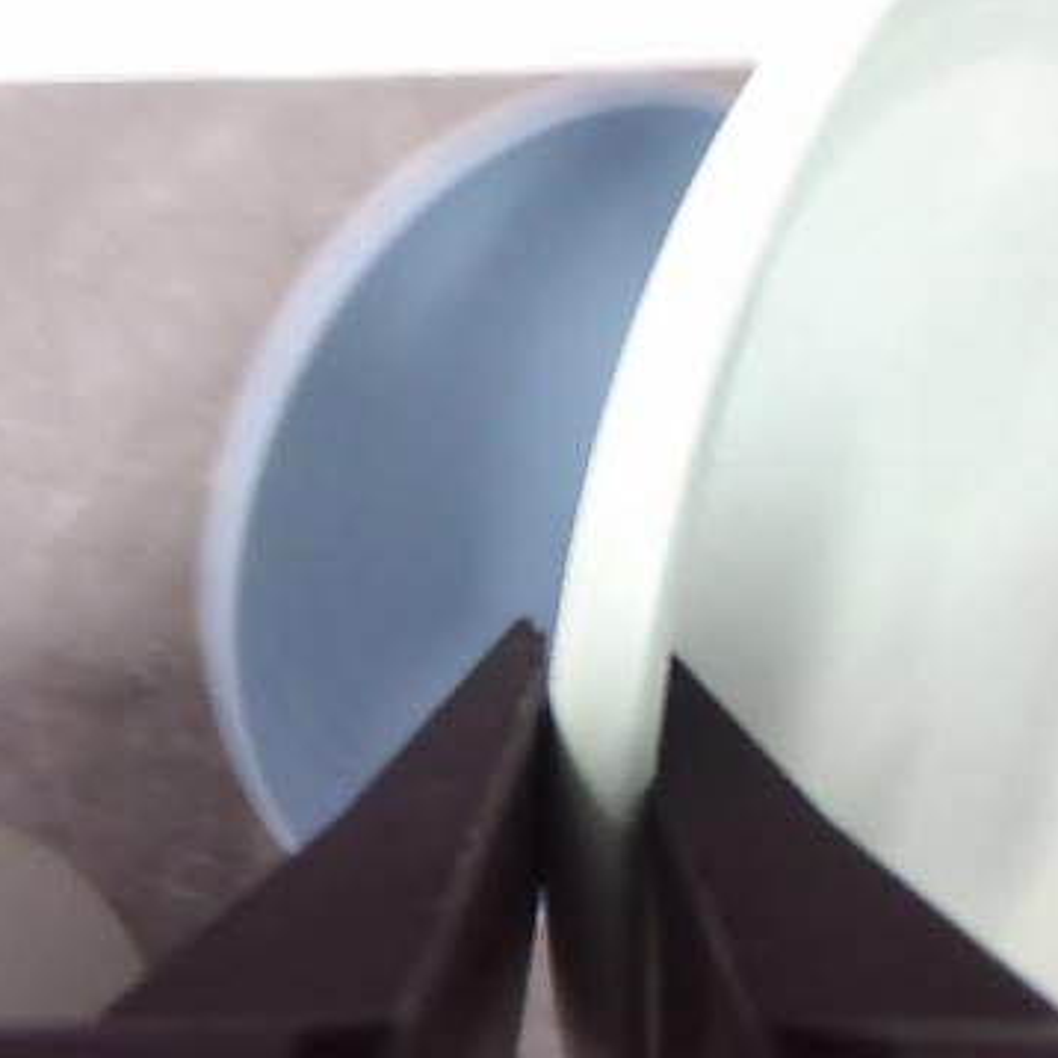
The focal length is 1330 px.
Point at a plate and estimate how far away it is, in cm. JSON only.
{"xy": [421, 400], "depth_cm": 30.2}
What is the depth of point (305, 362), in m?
0.267
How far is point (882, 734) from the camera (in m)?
0.156
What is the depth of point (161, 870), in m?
0.419
